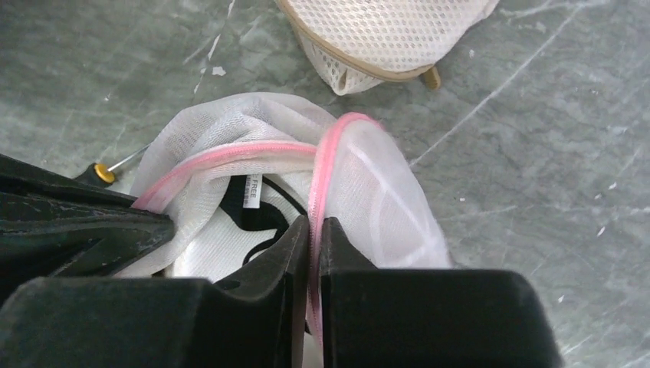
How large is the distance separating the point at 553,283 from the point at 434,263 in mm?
172

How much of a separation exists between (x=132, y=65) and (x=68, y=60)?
0.039 meters

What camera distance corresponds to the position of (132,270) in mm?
148

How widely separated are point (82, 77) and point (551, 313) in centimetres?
40.7

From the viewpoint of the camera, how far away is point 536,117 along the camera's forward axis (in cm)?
25.1

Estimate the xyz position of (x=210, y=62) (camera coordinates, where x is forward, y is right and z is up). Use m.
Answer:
(0.221, -0.081, 0.080)

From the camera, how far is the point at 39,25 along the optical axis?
20.7cm

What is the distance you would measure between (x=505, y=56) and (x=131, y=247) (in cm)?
26.2

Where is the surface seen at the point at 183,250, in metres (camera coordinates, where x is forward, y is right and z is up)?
(0.157, -0.070, -0.032)

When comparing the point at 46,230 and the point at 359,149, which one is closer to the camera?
the point at 46,230

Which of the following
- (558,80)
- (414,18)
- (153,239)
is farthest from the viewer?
(558,80)

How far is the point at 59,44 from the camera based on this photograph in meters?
0.210

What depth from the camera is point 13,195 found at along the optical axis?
9.2 centimetres

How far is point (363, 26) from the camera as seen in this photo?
0.642 ft

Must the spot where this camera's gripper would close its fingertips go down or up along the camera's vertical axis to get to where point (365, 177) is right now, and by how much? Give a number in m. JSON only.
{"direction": "up", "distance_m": 0.021}

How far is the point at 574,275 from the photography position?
28.3cm

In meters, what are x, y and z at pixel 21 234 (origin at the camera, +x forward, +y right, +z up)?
(0.094, -0.088, -0.015)

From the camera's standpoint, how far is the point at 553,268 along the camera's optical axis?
28.0 cm

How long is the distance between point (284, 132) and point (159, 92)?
4.47 inches

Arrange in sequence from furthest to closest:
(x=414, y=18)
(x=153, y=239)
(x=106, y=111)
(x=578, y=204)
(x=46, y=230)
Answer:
(x=578, y=204) → (x=106, y=111) → (x=414, y=18) → (x=153, y=239) → (x=46, y=230)

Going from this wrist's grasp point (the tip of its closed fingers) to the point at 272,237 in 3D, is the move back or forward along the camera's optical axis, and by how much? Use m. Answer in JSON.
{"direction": "forward", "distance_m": 0.022}

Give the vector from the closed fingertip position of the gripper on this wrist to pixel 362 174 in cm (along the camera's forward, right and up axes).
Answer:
(1.0, 2.1, 2.3)

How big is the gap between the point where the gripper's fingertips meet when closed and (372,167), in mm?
40

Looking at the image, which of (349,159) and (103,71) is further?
(103,71)

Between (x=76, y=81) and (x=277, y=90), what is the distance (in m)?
0.131

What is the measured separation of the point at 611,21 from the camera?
0.243 m

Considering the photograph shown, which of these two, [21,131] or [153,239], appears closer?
[153,239]
